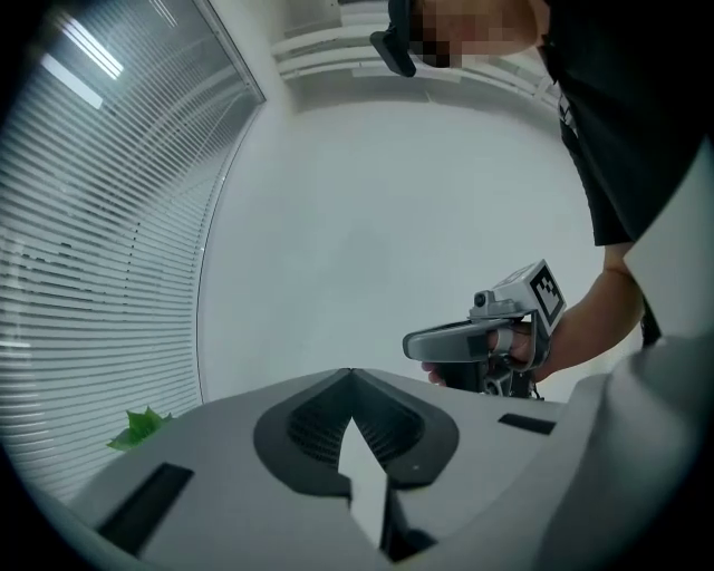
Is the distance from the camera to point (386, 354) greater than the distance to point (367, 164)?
No.
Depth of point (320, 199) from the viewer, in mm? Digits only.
692
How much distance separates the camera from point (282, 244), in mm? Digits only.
668
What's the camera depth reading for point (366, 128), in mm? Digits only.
768
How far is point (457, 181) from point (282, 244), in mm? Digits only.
864
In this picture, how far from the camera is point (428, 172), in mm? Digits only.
684
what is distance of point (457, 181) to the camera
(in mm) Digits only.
662
